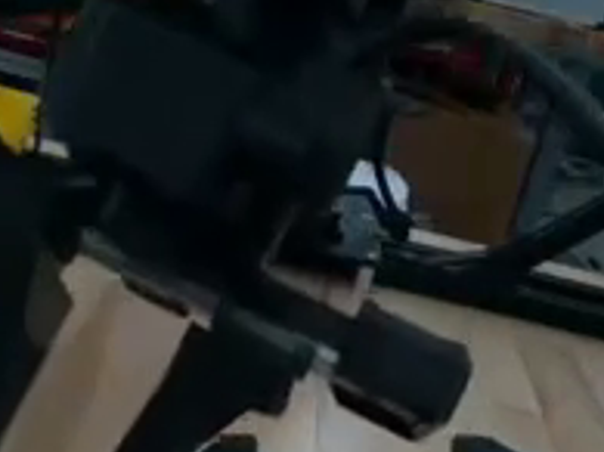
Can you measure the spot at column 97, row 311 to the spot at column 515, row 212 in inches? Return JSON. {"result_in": 86.2}
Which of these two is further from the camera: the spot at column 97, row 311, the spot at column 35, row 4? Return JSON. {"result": "spot at column 97, row 311"}
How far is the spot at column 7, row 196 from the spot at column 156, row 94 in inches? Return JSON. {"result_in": 1.9}
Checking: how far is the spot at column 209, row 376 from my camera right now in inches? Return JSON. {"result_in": 10.3}
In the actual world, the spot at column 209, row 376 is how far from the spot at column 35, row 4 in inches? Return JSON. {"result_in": 4.3}
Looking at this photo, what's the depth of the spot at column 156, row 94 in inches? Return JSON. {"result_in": 9.8}
